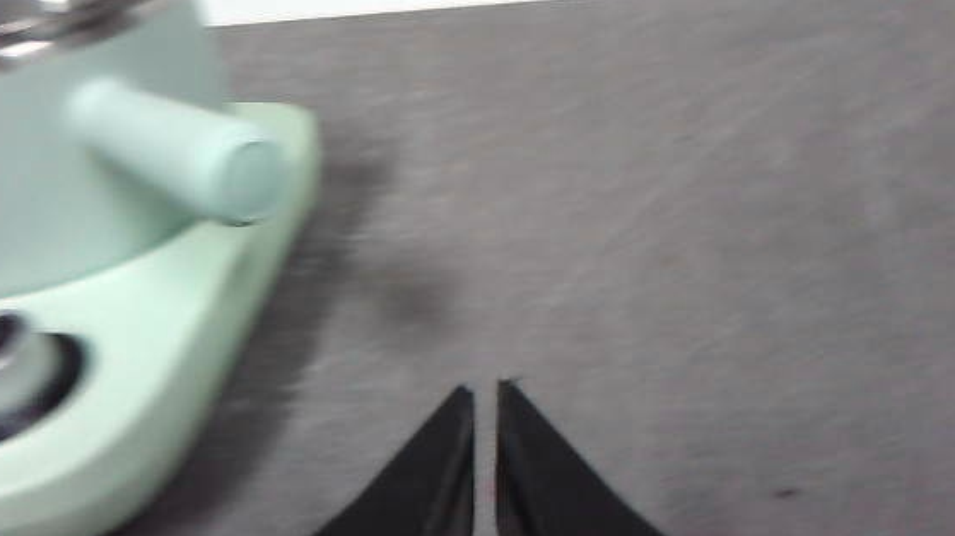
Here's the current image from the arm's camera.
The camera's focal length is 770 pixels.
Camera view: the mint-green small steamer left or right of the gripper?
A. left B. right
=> A
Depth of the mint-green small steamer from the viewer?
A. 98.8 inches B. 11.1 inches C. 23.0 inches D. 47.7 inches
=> B
